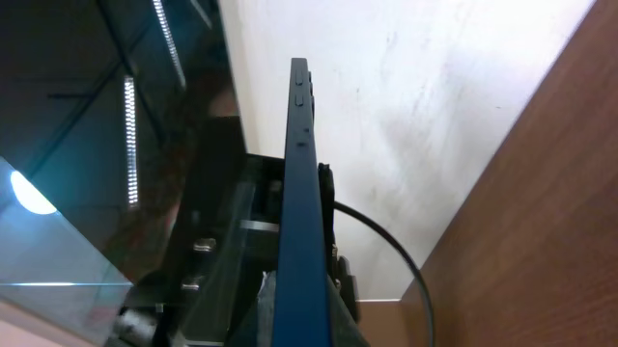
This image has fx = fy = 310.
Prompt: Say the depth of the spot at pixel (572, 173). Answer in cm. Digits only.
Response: 34.2

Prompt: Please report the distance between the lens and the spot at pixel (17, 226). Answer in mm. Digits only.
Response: 708

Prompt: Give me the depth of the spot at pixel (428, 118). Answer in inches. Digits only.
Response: 17.1

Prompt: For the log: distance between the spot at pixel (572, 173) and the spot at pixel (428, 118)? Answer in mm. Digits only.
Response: 173

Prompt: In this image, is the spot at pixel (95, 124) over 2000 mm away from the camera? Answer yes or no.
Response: no

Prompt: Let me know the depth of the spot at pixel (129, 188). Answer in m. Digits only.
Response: 1.201

